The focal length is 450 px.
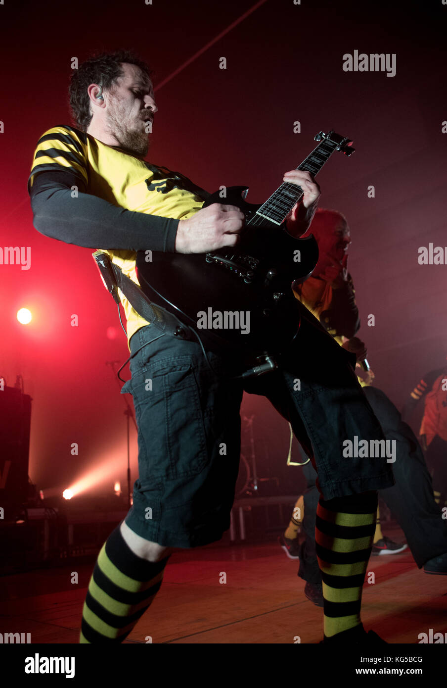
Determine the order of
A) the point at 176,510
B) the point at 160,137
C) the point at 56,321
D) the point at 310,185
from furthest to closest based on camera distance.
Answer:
the point at 56,321
the point at 160,137
the point at 310,185
the point at 176,510

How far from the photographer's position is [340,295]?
232cm

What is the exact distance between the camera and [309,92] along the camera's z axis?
4348 millimetres

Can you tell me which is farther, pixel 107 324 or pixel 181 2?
pixel 107 324

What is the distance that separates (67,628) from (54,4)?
4.08 metres

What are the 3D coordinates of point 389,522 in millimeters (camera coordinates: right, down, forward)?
(2700, 2902, 7359)

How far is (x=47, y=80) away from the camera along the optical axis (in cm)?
397

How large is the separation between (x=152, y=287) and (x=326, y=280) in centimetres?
143

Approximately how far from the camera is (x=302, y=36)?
3.80 metres

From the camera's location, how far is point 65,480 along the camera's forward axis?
819 centimetres

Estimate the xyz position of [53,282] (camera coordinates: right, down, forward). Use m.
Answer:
(-2.69, -0.97, 7.16)

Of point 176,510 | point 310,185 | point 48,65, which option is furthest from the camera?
point 48,65

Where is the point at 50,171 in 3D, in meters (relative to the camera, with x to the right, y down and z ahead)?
(-0.41, -0.41, 1.08)

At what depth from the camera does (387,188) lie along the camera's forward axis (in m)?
5.99

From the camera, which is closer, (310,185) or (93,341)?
(310,185)

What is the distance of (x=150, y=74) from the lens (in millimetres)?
1602

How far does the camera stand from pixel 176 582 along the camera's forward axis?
9.63 ft

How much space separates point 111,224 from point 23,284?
6.65 metres

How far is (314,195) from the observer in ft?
4.46

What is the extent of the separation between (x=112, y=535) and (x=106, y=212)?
74cm

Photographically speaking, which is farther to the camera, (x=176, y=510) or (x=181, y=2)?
(x=181, y=2)

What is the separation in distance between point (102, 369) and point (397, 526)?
5760 mm

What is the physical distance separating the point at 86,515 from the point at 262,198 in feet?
14.4
